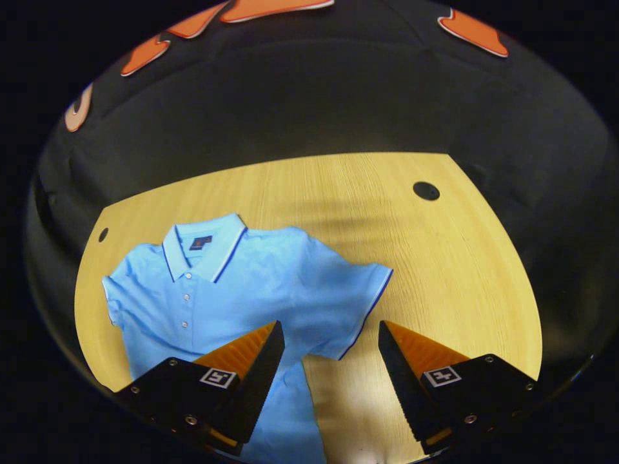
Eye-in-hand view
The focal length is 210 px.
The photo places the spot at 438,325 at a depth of 0.177 m.
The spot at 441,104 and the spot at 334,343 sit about 0.443 m from each other.
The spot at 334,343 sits 0.187 m from the camera.
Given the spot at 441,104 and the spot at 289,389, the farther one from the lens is the spot at 441,104.
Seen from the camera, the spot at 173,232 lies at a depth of 0.303 m.
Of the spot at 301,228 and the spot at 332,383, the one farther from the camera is the spot at 301,228.
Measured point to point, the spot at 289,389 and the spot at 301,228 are 0.232 m apart.
